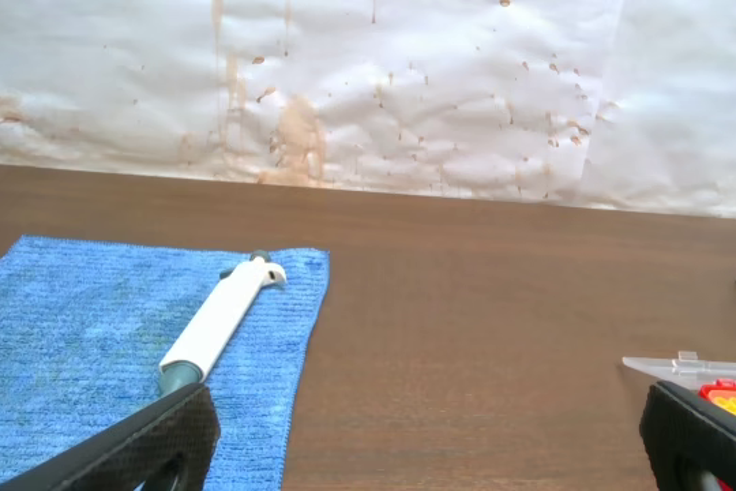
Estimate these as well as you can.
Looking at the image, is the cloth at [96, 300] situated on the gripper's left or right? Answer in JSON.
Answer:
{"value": "left"}
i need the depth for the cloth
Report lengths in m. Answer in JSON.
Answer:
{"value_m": 0.362}
